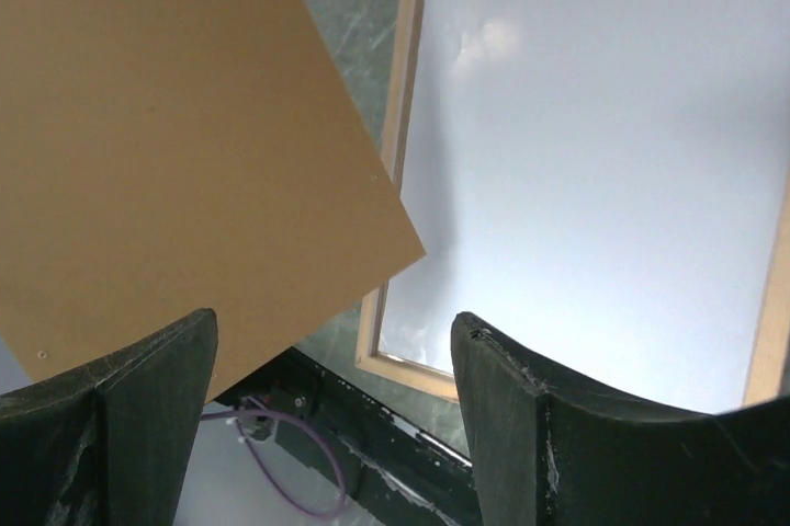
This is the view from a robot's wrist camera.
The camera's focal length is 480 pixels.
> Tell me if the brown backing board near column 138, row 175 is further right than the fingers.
No
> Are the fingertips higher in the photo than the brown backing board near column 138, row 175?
No.
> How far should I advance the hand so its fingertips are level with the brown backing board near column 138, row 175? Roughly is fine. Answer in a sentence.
The gripper's remaining advance to be level with the brown backing board near column 138, row 175 is 7in.
